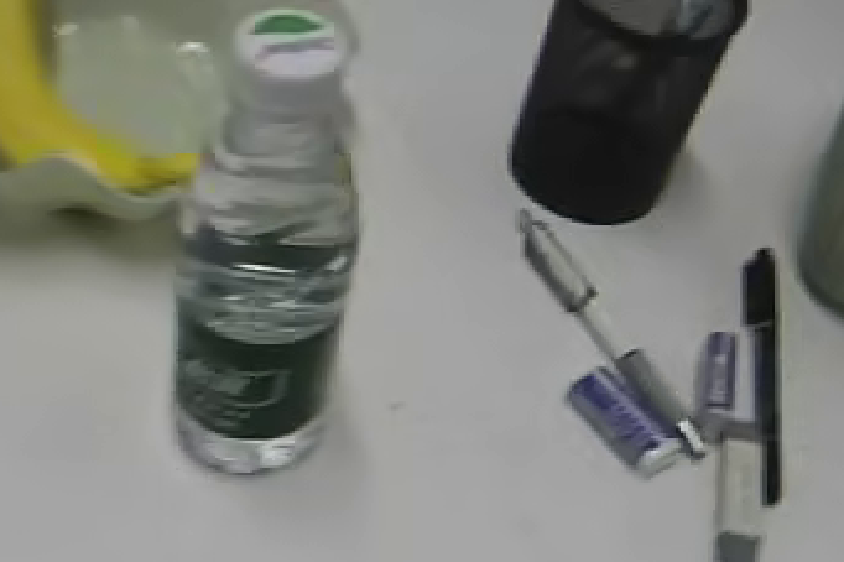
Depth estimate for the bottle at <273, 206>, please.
About 353 mm.
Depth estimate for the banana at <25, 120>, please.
About 496 mm.
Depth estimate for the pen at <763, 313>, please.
About 543 mm.
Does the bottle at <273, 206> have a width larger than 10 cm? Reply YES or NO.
NO
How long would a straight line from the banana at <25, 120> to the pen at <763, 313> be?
Roughly 325 mm in a straight line.
